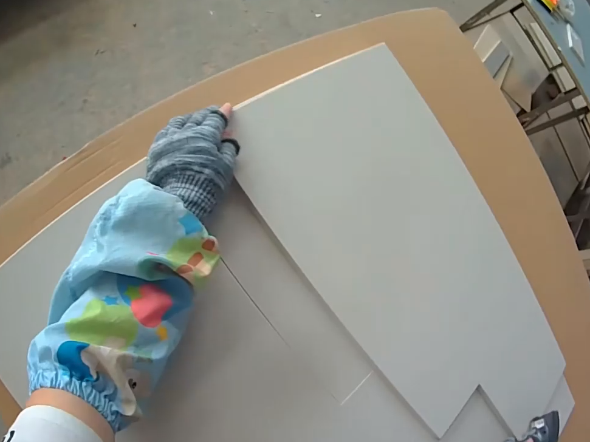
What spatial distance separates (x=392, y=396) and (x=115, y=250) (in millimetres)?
371

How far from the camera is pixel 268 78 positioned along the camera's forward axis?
50.0 cm

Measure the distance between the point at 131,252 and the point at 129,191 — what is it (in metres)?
0.065

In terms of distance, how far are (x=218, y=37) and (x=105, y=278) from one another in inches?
53.83

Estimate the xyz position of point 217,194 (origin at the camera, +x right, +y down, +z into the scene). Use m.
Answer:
(-0.079, -0.027, 0.372)

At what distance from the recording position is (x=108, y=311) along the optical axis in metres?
0.263

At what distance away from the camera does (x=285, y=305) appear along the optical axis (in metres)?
0.425

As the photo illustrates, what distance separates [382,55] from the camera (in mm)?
541

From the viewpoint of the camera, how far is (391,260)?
0.469 m

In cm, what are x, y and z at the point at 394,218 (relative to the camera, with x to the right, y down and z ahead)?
(13.1, -0.4, 47.9)

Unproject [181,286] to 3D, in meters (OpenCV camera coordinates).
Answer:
(-0.102, 0.057, 0.316)

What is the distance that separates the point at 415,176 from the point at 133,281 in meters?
0.392

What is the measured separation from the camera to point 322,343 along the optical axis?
424 millimetres

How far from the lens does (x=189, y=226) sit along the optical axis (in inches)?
12.33

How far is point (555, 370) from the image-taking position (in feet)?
1.901

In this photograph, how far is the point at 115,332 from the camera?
261mm

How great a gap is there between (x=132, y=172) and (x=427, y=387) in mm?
464
